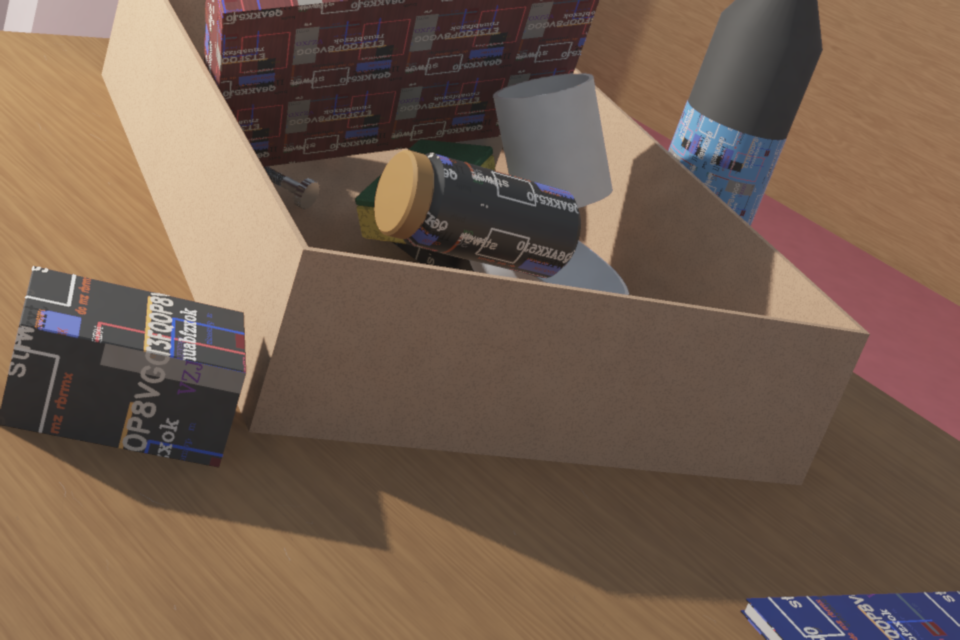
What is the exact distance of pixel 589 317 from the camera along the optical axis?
996 mm

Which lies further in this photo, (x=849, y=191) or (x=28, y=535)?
(x=849, y=191)

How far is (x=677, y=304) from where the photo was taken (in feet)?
3.332

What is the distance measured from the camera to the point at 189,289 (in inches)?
43.35

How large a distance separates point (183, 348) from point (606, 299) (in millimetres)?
264

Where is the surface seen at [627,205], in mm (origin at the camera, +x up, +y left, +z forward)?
(97, -125, 1376)

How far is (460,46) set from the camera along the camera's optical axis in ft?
3.859

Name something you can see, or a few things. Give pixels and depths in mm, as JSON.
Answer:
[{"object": "bolt", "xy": [299, 190], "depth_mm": 1280}, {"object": "box", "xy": [125, 368], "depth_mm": 870}]

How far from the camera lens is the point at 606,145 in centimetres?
142.1

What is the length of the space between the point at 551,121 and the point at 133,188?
1.057ft

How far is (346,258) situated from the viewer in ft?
3.014

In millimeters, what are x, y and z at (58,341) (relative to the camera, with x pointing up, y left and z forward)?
(-11, 222, 857)

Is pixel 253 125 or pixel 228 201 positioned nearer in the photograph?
pixel 228 201

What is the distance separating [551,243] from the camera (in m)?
1.060

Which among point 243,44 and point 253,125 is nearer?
point 243,44

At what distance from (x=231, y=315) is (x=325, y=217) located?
363mm

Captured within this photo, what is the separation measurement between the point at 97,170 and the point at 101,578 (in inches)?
20.78

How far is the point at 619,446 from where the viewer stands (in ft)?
3.456
